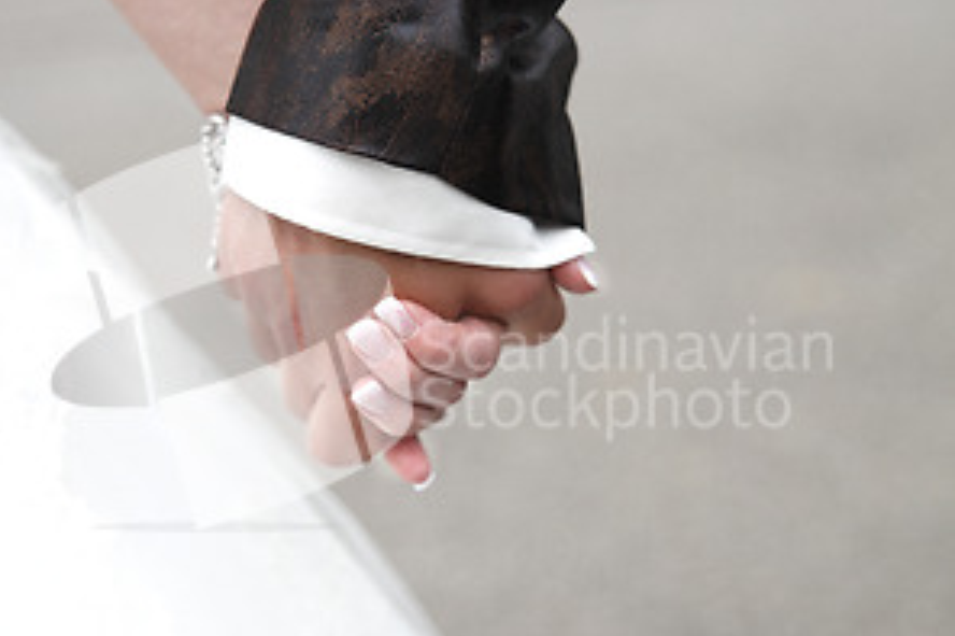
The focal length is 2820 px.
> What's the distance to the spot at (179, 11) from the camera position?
1010 mm
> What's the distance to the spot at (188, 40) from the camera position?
1016 mm
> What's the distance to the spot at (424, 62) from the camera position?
917 mm
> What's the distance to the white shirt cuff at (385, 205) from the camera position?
931 mm
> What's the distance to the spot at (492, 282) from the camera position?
953 mm
